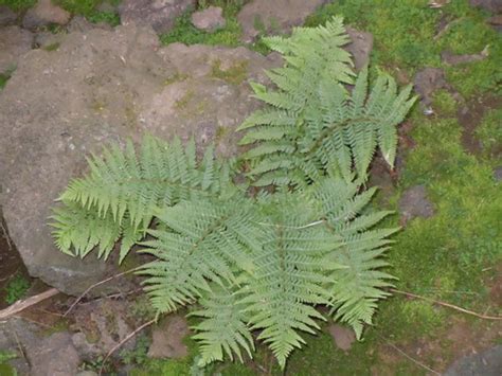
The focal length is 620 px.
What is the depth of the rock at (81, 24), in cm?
633.2
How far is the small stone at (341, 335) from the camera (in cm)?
499.2
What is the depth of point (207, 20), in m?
6.191
